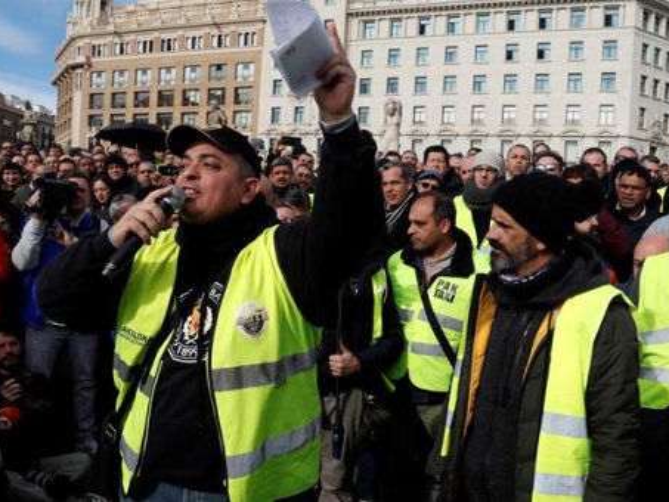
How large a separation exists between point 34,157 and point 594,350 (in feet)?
35.7

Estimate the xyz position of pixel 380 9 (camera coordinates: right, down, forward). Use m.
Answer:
(4.32, -22.73, 67.44)

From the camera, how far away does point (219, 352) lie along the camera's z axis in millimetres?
2342

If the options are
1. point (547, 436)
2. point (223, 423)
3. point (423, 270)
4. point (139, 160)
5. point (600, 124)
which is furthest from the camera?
point (600, 124)

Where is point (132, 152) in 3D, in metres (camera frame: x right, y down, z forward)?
(-3.22, -1.57, 11.59)

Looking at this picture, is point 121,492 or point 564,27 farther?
point 564,27

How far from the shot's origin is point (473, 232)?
679 cm

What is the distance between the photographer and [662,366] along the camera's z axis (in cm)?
354

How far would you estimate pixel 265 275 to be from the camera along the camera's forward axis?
2408 mm

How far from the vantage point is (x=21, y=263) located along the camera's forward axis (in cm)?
523

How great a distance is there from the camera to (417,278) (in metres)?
4.76

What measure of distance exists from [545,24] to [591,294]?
65.6 meters

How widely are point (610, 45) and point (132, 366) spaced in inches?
2536

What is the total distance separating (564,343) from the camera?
2808 millimetres

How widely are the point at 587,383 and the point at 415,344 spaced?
1916 millimetres

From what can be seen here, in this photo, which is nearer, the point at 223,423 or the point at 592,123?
the point at 223,423

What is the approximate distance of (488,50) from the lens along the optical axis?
6422 cm

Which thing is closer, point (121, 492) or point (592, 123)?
point (121, 492)

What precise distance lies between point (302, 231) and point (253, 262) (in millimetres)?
221

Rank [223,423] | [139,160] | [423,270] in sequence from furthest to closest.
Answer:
[139,160] → [423,270] → [223,423]

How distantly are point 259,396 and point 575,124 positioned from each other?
203 feet

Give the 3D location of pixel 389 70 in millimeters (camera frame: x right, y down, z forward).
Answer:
(5131, -16963, 67157)

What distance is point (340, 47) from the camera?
1951 millimetres
